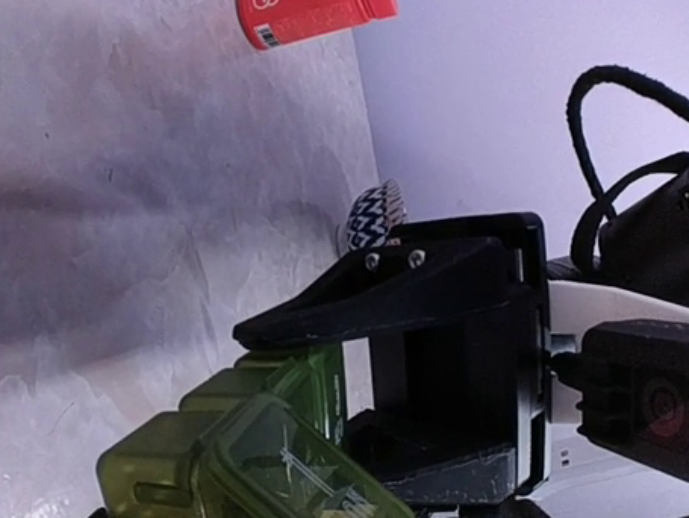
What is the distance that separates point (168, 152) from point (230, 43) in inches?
4.90

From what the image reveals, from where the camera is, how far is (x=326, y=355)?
0.14 m

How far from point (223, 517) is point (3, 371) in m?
0.11

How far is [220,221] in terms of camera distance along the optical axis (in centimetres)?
29.2

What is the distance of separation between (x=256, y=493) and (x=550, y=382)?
0.13 m

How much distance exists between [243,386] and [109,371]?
0.11 m

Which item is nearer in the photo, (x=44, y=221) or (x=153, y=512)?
(x=153, y=512)

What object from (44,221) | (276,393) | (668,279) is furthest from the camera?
(668,279)

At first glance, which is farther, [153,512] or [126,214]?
[126,214]

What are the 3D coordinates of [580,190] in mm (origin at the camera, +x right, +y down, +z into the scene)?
(349, -102, 736)

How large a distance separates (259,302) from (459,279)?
0.19 metres

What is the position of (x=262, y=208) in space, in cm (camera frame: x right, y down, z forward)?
(-5.4, -3.4, 35.0)

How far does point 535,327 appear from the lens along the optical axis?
0.17m

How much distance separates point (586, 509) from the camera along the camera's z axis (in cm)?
75.7

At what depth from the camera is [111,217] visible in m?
0.20

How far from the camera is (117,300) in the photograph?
0.20m

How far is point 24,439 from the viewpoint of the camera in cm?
14.2

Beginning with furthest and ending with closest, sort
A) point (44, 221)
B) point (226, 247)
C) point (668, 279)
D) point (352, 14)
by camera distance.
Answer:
point (352, 14), point (226, 247), point (668, 279), point (44, 221)

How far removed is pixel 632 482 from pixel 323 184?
2.289 ft

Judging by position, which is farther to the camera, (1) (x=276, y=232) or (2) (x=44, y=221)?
(1) (x=276, y=232)

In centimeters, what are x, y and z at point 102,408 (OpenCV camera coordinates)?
(-9.0, 5.6, 18.0)

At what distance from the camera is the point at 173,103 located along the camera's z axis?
25.8cm

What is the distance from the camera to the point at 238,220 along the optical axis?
313mm
